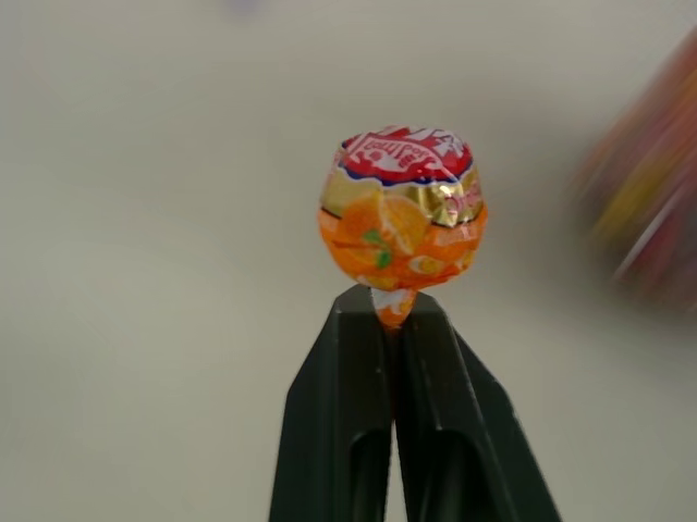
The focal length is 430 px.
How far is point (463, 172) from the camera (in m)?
0.07
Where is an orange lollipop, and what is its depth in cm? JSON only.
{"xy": [401, 218], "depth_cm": 6.9}
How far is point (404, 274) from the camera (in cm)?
7.1
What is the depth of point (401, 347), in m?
0.07
